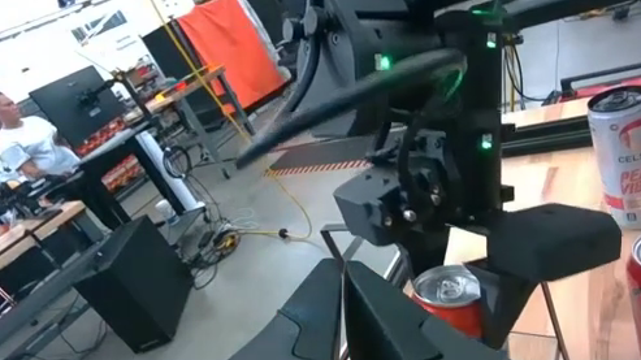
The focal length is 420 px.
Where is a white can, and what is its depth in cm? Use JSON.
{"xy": [620, 108], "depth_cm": 42.3}
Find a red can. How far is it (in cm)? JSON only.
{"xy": [447, 286], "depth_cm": 29.8}
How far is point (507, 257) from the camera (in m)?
0.22
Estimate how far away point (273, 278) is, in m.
2.45
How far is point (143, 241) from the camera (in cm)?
251.6
